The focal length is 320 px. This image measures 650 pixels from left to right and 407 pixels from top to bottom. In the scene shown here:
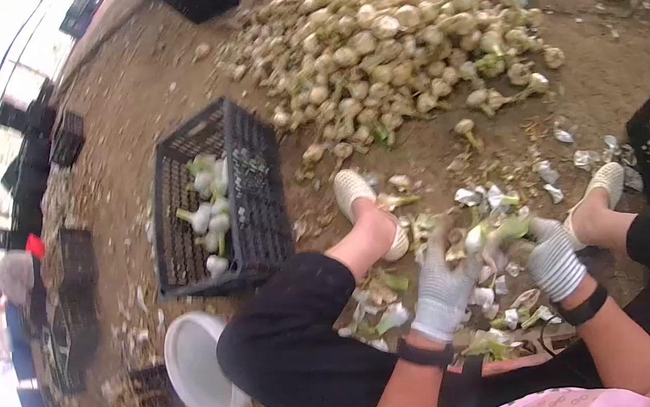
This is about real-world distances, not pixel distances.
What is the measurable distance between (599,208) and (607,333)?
1.061 feet

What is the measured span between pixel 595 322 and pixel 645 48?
872 mm

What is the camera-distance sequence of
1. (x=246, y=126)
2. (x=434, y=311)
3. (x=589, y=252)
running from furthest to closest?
(x=246, y=126), (x=589, y=252), (x=434, y=311)

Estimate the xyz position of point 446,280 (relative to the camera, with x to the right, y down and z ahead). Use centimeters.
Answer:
(13.6, 8.8, 33.1)

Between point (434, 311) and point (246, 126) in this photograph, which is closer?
point (434, 311)

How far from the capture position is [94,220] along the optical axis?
4.628ft

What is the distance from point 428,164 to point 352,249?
0.299 meters

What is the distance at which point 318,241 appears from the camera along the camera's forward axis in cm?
76.9

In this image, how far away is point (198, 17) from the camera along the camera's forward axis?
1278 millimetres

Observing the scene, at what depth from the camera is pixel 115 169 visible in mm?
1350

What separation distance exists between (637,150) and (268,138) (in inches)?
38.24

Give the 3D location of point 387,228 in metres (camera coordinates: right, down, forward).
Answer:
(0.126, 0.052, 0.628)

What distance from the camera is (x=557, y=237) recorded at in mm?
286

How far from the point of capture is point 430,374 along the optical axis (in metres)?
0.319

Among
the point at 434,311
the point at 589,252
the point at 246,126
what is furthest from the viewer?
the point at 246,126

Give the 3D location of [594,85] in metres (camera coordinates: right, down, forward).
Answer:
(0.662, -0.317, 0.532)

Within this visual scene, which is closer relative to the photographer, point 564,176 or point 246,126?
point 564,176

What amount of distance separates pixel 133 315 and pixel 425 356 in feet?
4.133

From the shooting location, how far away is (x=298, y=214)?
0.809 meters

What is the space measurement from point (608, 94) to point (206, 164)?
1.127m

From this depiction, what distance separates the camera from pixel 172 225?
77.6 centimetres

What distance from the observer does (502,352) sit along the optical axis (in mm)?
495

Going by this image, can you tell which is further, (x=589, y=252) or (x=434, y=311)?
(x=589, y=252)
